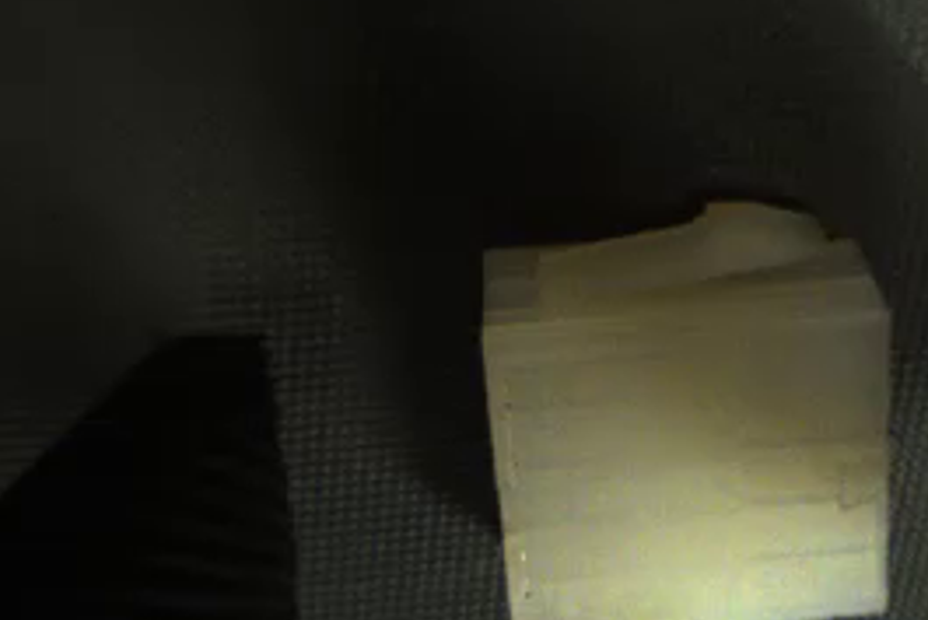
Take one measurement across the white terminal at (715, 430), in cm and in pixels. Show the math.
Real size ≈ 2.4 cm
Endpoints: (490, 454), (891, 413)
Size in the image = √((891 - 490)² + (454 - 413)²) = 403 px
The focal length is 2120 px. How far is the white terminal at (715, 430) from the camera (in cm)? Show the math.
Distance = focal length × real size / size in the image = 2120 × 2.4 / 403 = 12.6 cm
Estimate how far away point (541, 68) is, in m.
0.14
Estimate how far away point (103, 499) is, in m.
0.10
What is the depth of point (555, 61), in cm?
14.1
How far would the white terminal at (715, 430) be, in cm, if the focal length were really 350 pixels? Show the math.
Distance = focal length × real size / size in the image = 350 × 2.4 / 403 = 2.1 cm
